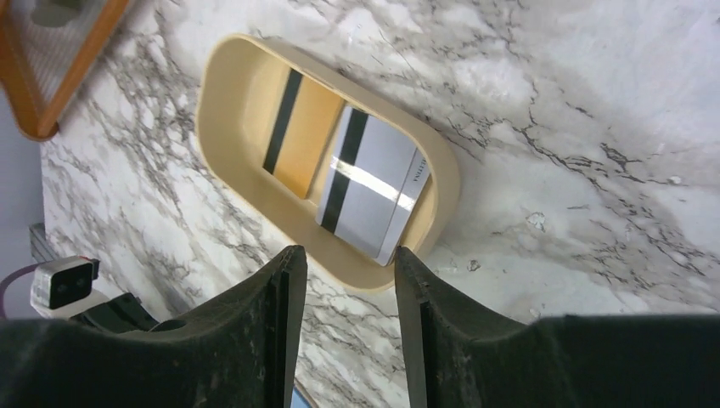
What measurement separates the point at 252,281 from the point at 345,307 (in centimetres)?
18.9

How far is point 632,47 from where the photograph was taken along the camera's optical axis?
0.159 m

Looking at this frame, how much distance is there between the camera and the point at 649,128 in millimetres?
161

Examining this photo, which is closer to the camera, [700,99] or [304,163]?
[700,99]

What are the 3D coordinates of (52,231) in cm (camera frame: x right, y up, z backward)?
(-52.9, -4.4, -62.1)

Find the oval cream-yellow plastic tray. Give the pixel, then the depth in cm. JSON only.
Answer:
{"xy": [222, 102], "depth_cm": 27.2}

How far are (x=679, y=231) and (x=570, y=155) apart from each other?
5.6 cm

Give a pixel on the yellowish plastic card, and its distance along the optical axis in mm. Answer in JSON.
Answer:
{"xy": [301, 140], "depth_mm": 262}

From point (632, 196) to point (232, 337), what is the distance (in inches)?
7.25

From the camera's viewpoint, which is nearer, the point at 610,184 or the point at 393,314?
the point at 610,184

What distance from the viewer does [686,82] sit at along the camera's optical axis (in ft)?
0.498

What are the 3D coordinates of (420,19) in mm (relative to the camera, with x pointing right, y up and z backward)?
(33, 105, -207)

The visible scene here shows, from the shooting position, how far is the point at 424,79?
0.212 metres

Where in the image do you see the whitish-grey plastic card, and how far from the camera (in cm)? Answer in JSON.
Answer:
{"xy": [378, 191], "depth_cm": 23.2}

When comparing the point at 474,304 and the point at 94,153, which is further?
the point at 94,153

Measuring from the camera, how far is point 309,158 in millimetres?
262

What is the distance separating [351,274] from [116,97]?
0.359 m

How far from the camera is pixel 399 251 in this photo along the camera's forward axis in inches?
5.32

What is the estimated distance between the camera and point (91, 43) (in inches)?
14.37

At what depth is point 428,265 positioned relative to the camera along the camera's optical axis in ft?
0.776
